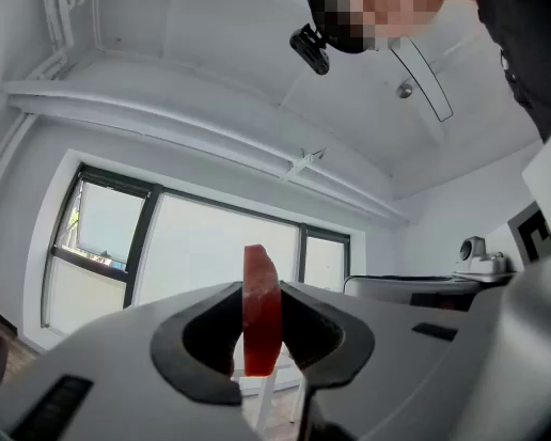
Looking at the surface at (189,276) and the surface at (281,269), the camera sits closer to the surface at (189,276).
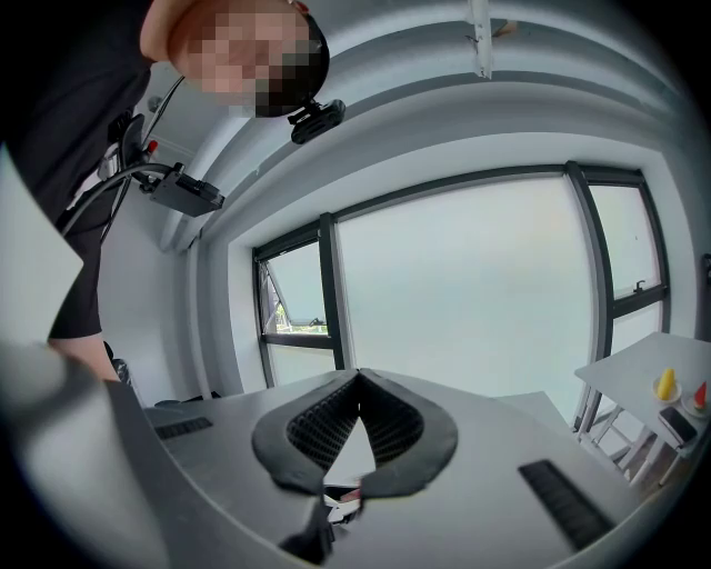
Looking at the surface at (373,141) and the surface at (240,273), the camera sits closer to the surface at (373,141).
